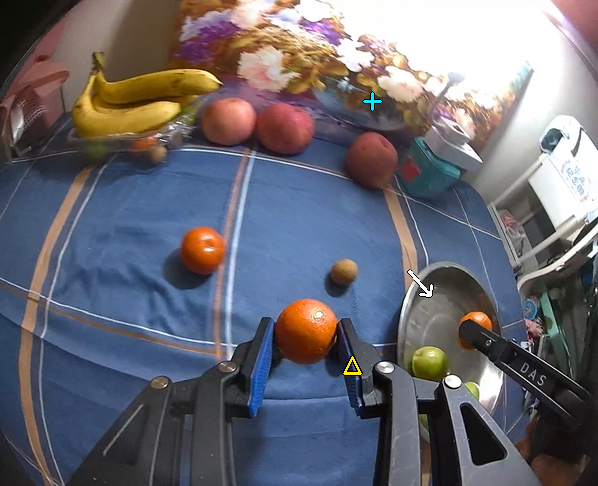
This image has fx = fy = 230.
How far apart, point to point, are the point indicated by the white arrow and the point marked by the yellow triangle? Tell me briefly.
Looks like 22.3 cm.
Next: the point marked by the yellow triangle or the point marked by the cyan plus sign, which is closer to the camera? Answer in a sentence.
The point marked by the yellow triangle is nearer the lens.
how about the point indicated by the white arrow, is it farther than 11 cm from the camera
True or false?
true
